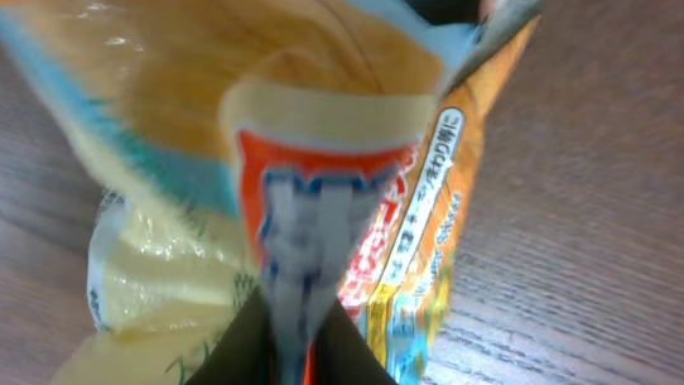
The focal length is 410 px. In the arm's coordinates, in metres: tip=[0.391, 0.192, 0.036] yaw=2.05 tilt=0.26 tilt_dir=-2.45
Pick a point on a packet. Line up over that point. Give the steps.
Packet: pixel (241, 61)
Where the gripper would land: (289, 306)
Gap right in the image ≈ -0.018 m
Gap up in the image ≈ 0.058 m
Image right, in the arm's axes = (cos(yaw), sin(yaw)) = (cos(2.05), sin(2.05)) = (-0.461, 0.887)
Image up, in the arm's axes = (-sin(yaw), cos(yaw)) = (-0.887, -0.461)
Move = gap right · image right + gap up · image up = -0.018 · (-0.461, 0.887) + 0.058 · (-0.887, -0.461) = (-0.043, -0.043) m
Goal = tip + move = (0.391, 0.192) + (-0.043, -0.043) = (0.348, 0.149) m
Distance to move = √((-0.043)² + (-0.043)²) = 0.061 m
Already lined up (within 0.02 m)? 0.061 ≥ 0.02, so no
